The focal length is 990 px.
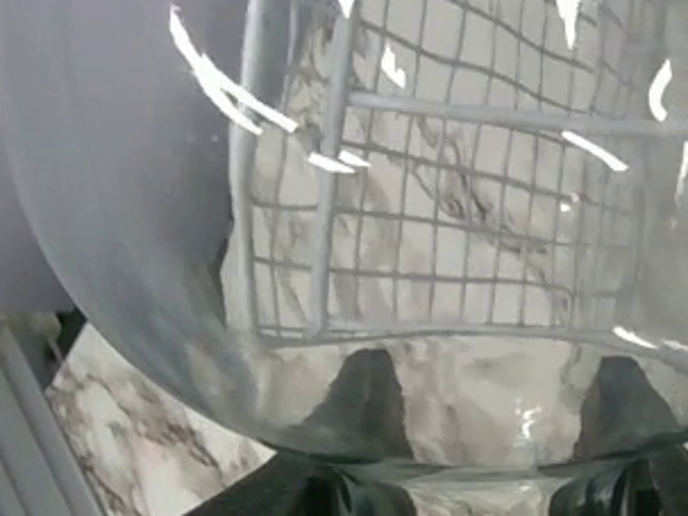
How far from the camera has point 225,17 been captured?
9.9cm

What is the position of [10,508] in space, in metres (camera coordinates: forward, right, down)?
(0.506, -0.156, 0.120)

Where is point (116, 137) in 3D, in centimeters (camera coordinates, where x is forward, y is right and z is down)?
(10.4, -2.2, -1.2)

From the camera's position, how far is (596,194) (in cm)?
9.8

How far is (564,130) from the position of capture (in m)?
0.097

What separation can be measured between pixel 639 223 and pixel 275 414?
0.042 metres

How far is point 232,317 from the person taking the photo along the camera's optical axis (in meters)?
0.104

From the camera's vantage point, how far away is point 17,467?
0.505 m

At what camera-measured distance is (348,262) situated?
0.329 feet

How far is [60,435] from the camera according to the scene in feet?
1.582

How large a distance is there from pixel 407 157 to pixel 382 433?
0.028 metres

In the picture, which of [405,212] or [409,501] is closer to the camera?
[405,212]

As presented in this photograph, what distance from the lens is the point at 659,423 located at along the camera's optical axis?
0.337 feet

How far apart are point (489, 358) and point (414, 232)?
15mm

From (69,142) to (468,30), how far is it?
0.042 metres

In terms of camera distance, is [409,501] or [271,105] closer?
[271,105]
